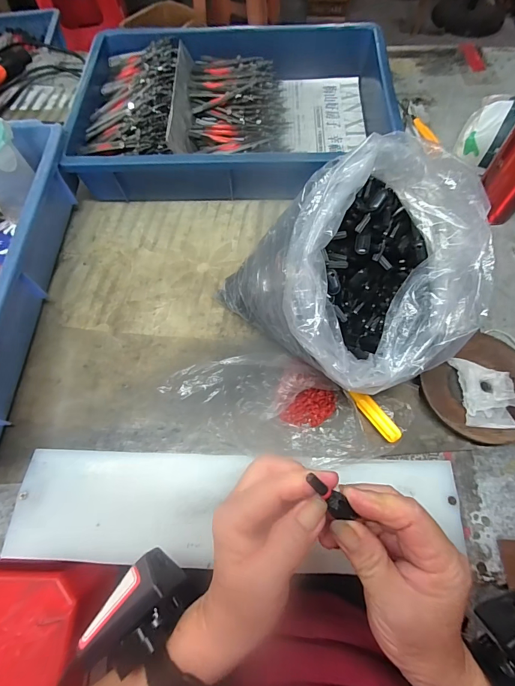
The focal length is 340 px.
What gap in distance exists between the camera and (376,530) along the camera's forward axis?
19.8cm

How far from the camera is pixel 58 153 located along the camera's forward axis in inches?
16.26

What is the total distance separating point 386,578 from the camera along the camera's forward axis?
0.634ft

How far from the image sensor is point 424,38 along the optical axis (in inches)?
68.86

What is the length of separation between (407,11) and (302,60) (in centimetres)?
205.9

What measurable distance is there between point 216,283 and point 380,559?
1.074 ft

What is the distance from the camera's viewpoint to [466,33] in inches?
70.88

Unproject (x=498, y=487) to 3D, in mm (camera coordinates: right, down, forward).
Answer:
(226, 136, 320)

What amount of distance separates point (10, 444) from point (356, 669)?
0.36 metres

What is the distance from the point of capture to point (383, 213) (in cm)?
31.1

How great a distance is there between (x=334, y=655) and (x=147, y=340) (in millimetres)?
334

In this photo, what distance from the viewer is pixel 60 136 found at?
0.42 m

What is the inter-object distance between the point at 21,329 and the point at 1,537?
203 mm

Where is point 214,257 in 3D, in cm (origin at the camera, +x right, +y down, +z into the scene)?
(-5.6, -11.1, 44.2)

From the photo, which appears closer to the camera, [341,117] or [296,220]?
[296,220]

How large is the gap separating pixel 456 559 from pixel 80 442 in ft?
1.09

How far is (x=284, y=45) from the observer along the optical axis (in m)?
0.54

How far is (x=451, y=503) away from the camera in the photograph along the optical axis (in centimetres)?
30.8

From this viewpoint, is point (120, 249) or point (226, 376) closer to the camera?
point (226, 376)

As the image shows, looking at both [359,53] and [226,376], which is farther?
[359,53]

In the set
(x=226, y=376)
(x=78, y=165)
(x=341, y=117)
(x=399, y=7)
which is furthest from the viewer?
(x=399, y=7)

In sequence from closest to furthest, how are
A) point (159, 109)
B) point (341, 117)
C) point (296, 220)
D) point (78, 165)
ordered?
point (296, 220) < point (78, 165) < point (159, 109) < point (341, 117)

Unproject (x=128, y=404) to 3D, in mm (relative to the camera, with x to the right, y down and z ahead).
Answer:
(-138, 66, 365)
